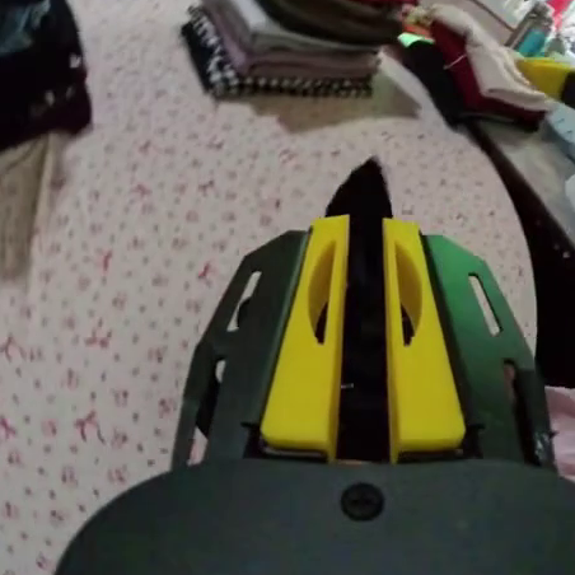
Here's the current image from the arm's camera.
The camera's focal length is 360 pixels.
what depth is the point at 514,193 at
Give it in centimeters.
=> 70.6cm
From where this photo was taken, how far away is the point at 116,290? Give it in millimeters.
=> 406mm
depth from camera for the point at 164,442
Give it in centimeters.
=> 34.5cm
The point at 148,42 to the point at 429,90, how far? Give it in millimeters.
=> 726mm
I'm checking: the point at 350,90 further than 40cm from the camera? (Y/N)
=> Y
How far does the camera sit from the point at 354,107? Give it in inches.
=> 27.5in
